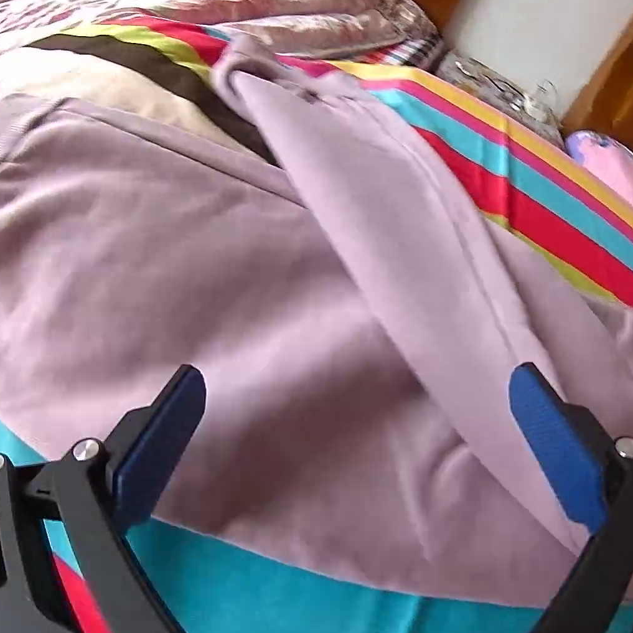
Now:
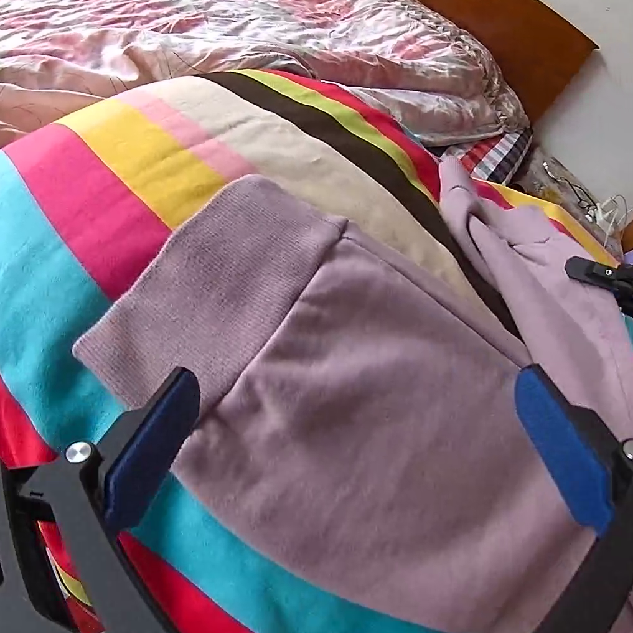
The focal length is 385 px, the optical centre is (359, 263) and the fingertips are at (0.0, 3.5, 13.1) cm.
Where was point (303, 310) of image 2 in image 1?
[5, 168]
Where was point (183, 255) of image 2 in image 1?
out of view
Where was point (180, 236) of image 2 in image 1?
out of view
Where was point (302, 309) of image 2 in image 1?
[5, 167]
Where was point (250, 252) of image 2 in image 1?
out of view
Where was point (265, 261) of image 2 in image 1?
out of view
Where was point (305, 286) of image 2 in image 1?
[12, 150]
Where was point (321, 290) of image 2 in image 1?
[21, 149]
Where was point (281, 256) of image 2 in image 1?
[2, 137]
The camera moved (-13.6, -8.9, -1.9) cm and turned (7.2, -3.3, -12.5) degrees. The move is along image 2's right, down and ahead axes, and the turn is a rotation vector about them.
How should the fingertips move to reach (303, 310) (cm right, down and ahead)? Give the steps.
Match in image 1: (5, 168)
Lens distortion: too large to triangulate
Depth ≈ 16.3 cm
Right of the camera = (x - centre x) · depth / focal length = (303 - 359) · 16.3 / 385 = -2.4 cm
Down from the camera = (y - centre y) · depth / focal length = (310 - 263) · 16.3 / 385 = 2.0 cm
From the fingertips = (right, down, depth) - fingertips = (-2.4, 2.0, 16.3) - (0.0, 3.5, 13.1) = (-2.4, -1.5, 3.2) cm
Between the fingers? no
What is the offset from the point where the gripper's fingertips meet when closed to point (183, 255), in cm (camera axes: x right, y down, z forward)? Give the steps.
Match in image 1: out of view, so can't triangulate
Depth ≈ 15.4 cm
Right of the camera ≈ -7.6 cm
Down from the camera ≈ -0.3 cm
From the fingertips = (right, down, depth) - fingertips = (-7.6, -0.3, 15.4) - (0.0, 3.5, 13.1) = (-7.6, -3.8, 2.3) cm
Between the fingers? no
